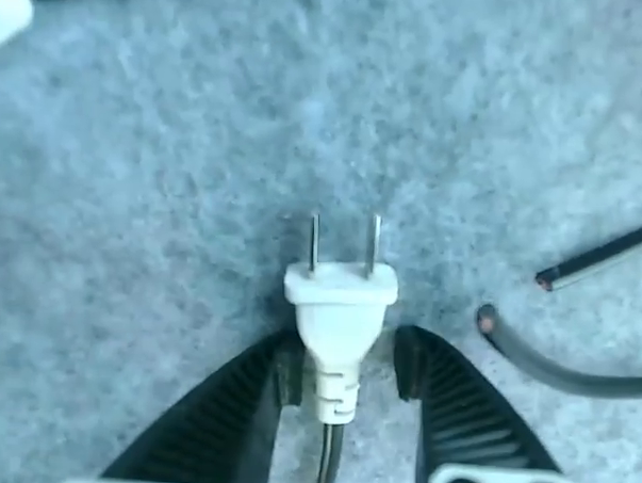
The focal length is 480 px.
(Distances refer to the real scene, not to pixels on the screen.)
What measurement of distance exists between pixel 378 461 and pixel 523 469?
74mm

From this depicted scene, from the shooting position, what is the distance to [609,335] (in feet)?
0.428

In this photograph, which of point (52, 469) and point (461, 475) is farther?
point (52, 469)

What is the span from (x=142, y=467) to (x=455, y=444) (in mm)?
54

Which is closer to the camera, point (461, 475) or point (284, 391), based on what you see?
point (461, 475)

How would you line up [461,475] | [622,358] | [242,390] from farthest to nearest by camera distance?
[622,358], [242,390], [461,475]

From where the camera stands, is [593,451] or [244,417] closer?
[244,417]

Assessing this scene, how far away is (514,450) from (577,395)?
6.6 centimetres

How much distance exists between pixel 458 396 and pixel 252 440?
4.1cm

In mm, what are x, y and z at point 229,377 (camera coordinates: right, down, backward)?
(-19, 29, -103)

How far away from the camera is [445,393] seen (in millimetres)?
95

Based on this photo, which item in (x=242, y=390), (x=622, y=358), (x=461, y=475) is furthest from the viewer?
(x=622, y=358)

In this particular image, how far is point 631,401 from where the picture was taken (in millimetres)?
136

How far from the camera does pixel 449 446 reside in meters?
0.083

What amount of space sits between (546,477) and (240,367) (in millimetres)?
62

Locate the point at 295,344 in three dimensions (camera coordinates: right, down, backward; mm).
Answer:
(-6, 25, -114)

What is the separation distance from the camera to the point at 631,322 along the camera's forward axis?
129mm

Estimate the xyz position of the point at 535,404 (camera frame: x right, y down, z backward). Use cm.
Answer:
(6.3, 4.8, -13.9)

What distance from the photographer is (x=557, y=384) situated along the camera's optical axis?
132 mm

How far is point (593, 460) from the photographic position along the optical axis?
145mm

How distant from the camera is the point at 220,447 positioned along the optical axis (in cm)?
8.6

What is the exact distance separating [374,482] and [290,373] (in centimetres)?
6.0

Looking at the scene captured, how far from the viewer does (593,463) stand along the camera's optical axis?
146 mm
